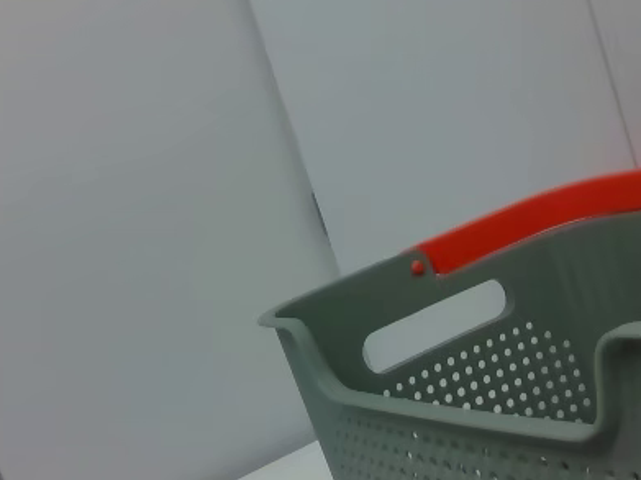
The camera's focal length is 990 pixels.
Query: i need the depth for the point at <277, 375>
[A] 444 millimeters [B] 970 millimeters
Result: [B] 970 millimeters
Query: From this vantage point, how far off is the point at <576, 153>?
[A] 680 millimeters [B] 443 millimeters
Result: [A] 680 millimeters
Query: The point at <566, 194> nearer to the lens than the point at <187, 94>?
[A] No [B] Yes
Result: [B] Yes
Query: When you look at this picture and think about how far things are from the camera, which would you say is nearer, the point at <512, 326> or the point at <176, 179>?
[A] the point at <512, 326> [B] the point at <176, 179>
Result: [A] the point at <512, 326>
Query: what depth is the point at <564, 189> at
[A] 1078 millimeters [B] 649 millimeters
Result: [B] 649 millimeters
